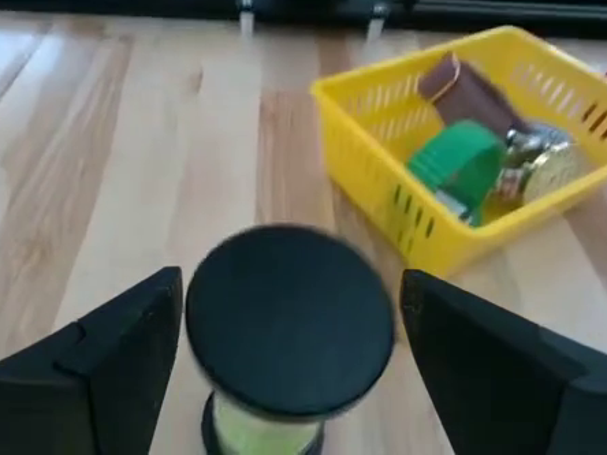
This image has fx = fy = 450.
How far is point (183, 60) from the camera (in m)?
0.344
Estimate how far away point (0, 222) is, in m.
0.235
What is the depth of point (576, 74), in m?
0.249
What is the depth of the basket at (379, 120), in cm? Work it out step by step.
Real size ≈ 15.2 cm
Edge pixels: (349, 196), (584, 67)
Size in the image = √((584 − 349)² + (196 − 67)²) = 268 px
Distance from the camera = focal length × real size ÷ size in the image = 450 × 15.2 ÷ 268 = 25.5 cm
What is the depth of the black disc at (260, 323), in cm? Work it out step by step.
Real size ≈ 4.2 cm
Edge pixels: (186, 323), (393, 323)
Size in the image = 393 − 186 = 207 px
Distance from the camera = focal length × real size ÷ size in the image = 450 × 4.2 ÷ 207 = 9.1 cm
